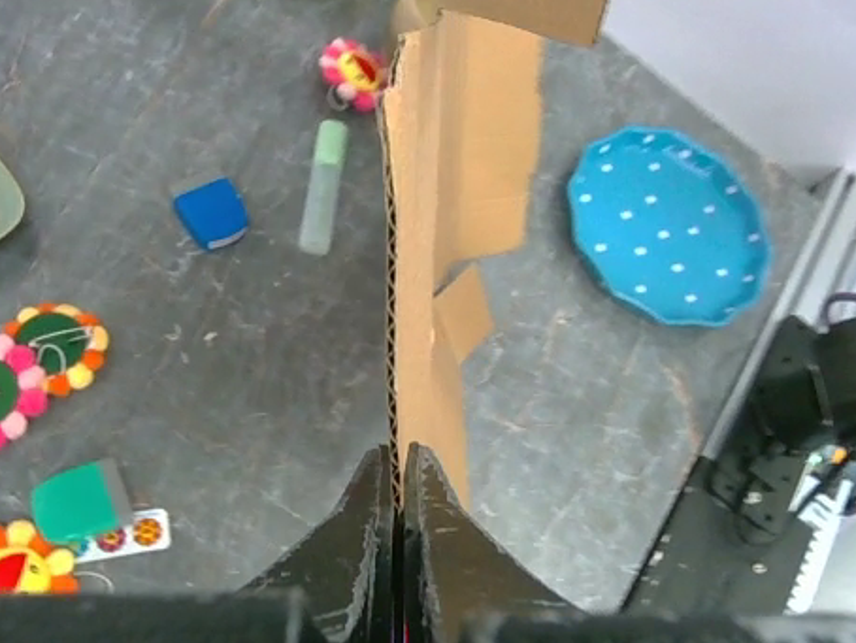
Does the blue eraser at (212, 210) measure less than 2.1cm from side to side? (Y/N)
N
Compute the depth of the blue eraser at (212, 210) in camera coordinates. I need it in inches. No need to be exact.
That's 21in.
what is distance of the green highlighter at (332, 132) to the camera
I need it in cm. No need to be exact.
59cm from the camera.
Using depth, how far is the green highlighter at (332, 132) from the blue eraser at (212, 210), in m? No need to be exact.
About 0.12m.
